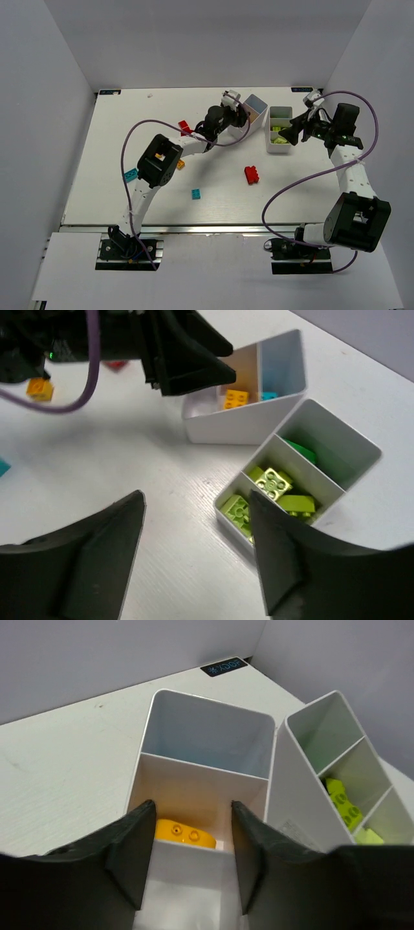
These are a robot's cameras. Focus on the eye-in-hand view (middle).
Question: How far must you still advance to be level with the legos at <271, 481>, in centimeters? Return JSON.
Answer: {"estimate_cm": 9.1}

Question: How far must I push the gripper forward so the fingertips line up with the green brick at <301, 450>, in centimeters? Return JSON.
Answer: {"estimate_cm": 12.0}

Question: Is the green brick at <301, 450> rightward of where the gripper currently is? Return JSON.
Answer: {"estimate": true}

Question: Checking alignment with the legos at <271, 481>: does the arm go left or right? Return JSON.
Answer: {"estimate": "right"}

